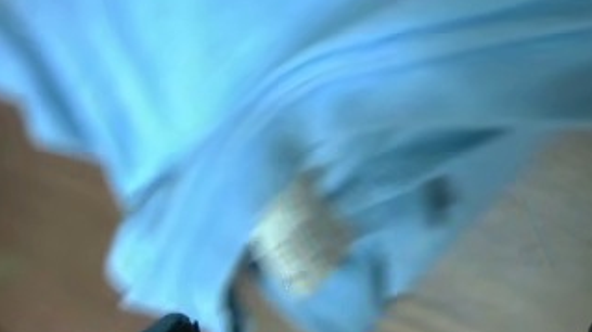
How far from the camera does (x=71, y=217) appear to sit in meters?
0.30

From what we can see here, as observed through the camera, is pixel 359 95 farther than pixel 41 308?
No

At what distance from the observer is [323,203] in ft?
0.69

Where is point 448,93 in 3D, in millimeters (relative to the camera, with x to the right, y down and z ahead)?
(47, -22, 178)

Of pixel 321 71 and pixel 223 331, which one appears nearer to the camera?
pixel 321 71

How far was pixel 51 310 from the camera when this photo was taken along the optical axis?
1.113 ft

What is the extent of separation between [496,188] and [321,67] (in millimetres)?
68

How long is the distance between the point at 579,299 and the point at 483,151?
6.0 cm

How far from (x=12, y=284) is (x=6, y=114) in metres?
0.10

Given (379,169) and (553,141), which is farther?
(379,169)

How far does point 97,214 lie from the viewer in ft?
0.94

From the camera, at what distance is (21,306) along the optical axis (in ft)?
1.16

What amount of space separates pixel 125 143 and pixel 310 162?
90 mm

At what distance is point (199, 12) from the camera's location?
0.21 metres

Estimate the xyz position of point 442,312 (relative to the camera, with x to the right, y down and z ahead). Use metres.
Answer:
(0.054, 0.054, 0.218)

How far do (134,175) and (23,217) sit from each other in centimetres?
8.8

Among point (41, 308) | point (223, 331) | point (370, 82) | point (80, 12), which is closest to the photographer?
point (370, 82)

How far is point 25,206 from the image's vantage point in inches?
12.28

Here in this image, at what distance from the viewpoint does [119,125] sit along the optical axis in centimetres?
25.4

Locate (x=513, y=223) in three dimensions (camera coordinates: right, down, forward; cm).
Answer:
(7.1, 1.9, 18.9)

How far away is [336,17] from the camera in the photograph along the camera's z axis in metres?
0.19

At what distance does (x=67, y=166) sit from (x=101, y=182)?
1.9 centimetres

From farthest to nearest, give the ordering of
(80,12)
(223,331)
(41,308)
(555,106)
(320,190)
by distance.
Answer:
(41,308) > (223,331) > (80,12) > (320,190) > (555,106)
